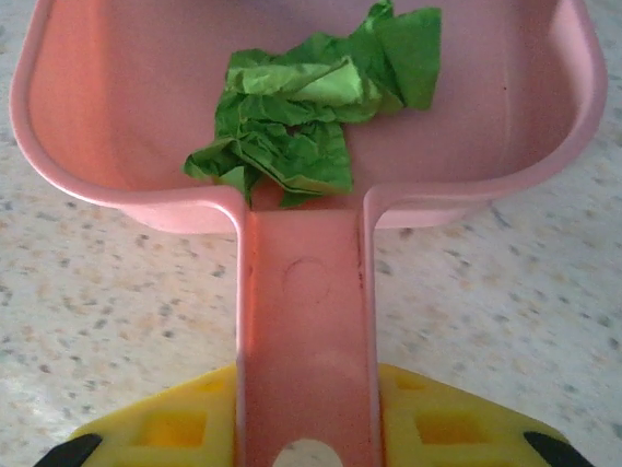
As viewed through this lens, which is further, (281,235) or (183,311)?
(183,311)

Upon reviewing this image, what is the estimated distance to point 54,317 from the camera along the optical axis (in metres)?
0.12

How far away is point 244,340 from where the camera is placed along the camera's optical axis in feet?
0.27

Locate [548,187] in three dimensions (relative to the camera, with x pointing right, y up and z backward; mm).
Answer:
(67, 13, -121)

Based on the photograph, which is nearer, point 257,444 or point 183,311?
point 257,444

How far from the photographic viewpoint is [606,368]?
110 mm

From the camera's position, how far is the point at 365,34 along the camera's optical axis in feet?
0.39

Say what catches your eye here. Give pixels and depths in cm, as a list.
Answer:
- dustpan (116, 106): 13.0 cm
- table (16, 292): 11.8 cm

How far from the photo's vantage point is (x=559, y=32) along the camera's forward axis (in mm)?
108

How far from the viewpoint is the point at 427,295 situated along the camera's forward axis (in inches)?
4.53

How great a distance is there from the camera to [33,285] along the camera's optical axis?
0.12 metres

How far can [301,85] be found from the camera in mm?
113

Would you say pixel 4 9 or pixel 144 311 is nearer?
pixel 144 311

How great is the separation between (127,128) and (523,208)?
118 millimetres

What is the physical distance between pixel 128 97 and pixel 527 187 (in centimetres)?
11.4

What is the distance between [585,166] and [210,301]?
11.2 cm

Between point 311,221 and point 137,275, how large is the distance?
0.06 metres

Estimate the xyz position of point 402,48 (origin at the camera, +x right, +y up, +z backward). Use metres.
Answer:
(0.025, 0.050, -0.115)
